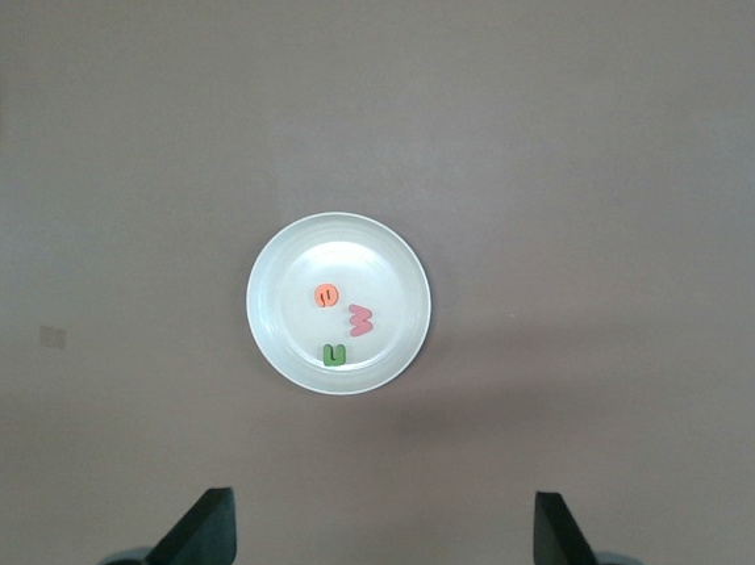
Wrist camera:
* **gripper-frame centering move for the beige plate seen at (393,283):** 1.7 cm to the left, then 5.1 cm up
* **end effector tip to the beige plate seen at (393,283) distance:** 41.4 cm
